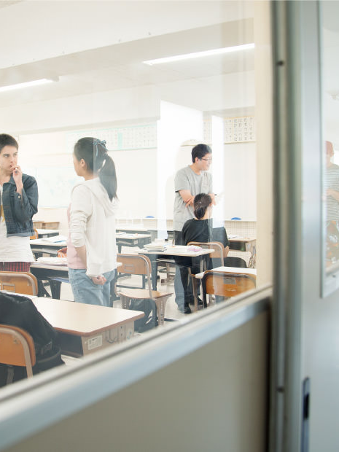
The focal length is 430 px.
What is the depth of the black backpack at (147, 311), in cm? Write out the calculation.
Endpoints: (142, 299), (142, 332)
Real size: about 27.0 cm
Size in pixels = 332 - 299 = 33 px
Distance = focal length * real size / size in pixels = 430 * 27.0 / 33 = 351.8 cm
